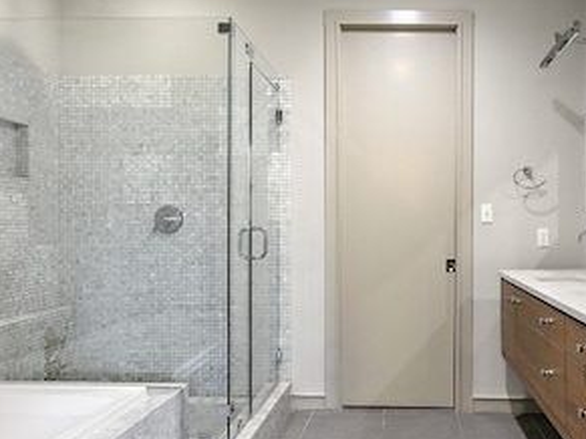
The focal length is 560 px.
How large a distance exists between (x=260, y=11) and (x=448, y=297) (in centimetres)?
201

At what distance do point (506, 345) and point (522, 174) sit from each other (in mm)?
997

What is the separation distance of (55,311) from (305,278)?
49.6 inches

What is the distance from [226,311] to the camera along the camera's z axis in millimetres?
2753

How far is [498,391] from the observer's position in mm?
3091

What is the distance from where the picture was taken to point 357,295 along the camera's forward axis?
332cm

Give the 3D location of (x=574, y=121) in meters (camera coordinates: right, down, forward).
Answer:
(1.66, -0.57, 3.05)

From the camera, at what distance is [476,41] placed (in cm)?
316

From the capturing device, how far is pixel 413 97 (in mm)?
3268

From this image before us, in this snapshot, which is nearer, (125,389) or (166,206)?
(125,389)

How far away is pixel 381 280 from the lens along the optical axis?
329cm

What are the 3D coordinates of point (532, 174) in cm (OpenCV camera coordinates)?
(141, -27, 309)

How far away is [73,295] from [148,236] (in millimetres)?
458

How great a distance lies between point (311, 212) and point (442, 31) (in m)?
1.33

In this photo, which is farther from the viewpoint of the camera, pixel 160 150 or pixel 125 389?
pixel 160 150

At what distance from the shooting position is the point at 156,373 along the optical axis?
9.48ft

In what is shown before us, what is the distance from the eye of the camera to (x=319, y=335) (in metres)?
3.33

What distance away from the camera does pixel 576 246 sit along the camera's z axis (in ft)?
9.98

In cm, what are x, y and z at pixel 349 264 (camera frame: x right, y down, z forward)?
(35, 27, 332)

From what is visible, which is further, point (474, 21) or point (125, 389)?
point (474, 21)

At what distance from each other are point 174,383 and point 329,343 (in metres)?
0.95
